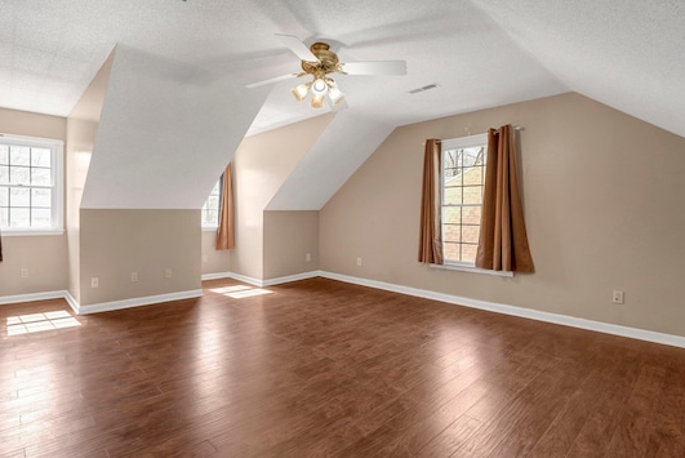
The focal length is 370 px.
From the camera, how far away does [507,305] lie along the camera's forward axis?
467 cm

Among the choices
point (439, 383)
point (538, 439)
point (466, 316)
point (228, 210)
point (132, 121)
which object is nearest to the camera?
point (538, 439)

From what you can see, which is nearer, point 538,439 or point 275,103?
point 538,439

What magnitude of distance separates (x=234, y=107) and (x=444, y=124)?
2908 mm

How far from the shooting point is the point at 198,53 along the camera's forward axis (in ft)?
9.87

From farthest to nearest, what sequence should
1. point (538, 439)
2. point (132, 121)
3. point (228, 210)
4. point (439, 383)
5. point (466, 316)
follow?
point (228, 210) > point (466, 316) > point (132, 121) > point (439, 383) > point (538, 439)

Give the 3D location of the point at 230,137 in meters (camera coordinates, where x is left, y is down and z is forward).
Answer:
(1.38, -1.12, 4.39)

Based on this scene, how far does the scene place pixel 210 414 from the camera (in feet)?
7.26

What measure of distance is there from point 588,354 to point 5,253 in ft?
22.3

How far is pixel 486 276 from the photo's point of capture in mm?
4857

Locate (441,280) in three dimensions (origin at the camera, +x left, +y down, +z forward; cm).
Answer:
(-139, 74, 532)

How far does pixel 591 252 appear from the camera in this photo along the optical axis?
412 cm

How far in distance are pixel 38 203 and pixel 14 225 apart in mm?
400

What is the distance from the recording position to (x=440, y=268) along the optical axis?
17.5 feet

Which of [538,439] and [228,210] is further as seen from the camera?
[228,210]

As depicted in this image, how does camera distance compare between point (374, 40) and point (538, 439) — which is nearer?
point (538, 439)

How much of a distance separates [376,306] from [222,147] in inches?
113

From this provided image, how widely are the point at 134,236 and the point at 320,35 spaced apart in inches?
139

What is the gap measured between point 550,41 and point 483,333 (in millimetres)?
2703

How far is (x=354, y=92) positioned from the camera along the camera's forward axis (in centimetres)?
417

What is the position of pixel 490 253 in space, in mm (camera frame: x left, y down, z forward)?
(-1827, 309, 4703)

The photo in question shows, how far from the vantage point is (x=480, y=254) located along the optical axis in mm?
4797

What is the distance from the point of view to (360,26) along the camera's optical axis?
268 centimetres
